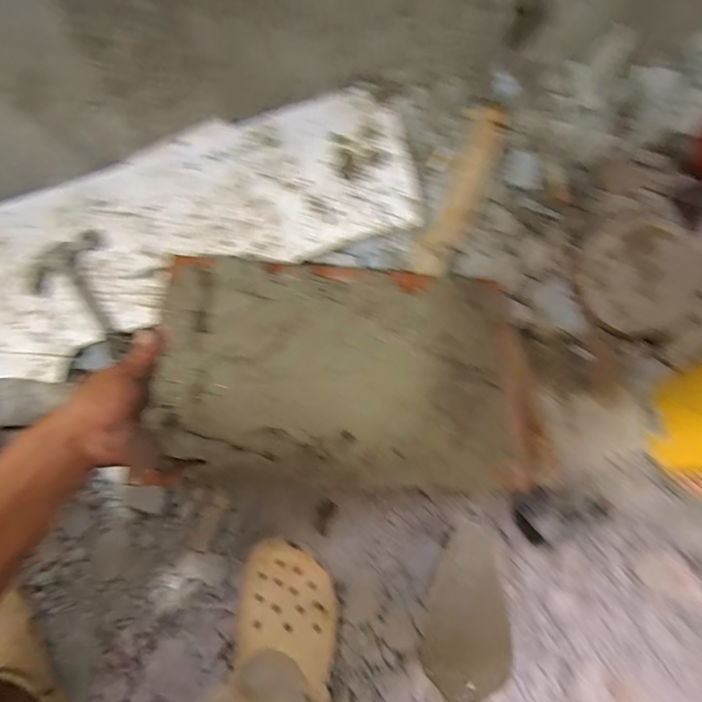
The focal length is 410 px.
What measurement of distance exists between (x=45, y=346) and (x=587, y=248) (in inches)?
27.94

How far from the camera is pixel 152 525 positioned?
525mm

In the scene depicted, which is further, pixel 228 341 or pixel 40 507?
pixel 228 341

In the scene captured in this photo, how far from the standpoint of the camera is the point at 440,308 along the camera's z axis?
0.47m

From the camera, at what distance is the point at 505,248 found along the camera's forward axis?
54.4cm

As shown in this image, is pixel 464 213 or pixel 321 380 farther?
pixel 464 213

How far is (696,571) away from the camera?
1.593ft

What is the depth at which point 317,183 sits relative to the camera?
1.703 feet

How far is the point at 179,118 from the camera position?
523 millimetres

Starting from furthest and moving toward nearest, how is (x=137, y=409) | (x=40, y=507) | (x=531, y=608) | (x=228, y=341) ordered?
(x=531, y=608) > (x=228, y=341) > (x=137, y=409) > (x=40, y=507)

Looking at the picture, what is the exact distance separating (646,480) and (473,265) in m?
0.34

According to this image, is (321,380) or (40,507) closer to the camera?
(40,507)

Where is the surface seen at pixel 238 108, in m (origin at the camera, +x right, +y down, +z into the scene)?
(-0.142, -0.305, 0.514)

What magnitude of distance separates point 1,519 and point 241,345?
0.23 meters

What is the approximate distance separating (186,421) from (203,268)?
17.8 cm

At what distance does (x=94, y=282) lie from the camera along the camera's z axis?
51.4 centimetres

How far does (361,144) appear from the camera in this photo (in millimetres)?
526

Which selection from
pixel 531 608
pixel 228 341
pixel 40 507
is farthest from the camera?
pixel 531 608

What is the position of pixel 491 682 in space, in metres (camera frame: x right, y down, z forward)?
(0.136, 0.321, 0.395)

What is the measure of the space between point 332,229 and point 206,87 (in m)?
0.23

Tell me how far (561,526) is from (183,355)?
446 millimetres

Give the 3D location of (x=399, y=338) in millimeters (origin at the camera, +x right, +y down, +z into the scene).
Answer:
(54, -14, 452)

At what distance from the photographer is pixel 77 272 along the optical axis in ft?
1.68
